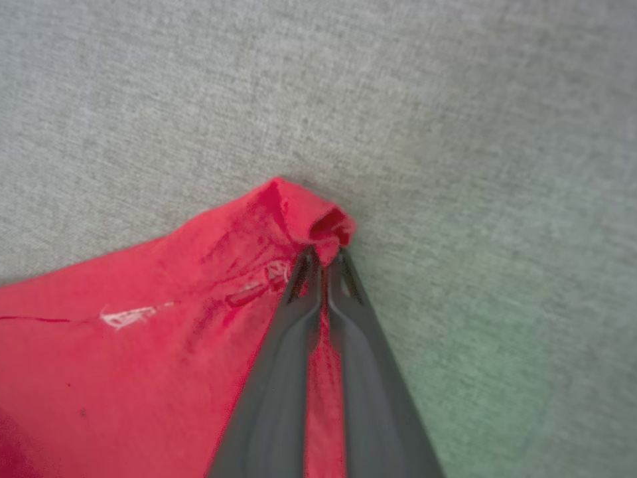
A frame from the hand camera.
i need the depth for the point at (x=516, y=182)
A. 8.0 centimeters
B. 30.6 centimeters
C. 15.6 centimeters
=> A. 8.0 centimeters
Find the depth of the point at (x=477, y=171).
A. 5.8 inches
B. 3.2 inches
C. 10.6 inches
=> B. 3.2 inches
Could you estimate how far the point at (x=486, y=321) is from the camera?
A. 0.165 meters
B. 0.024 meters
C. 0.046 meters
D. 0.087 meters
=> D. 0.087 meters
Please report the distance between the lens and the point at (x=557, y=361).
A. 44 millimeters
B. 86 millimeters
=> B. 86 millimeters
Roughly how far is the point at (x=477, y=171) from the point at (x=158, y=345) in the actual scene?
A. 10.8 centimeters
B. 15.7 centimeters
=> A. 10.8 centimeters
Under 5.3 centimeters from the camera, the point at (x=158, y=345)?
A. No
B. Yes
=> A. No
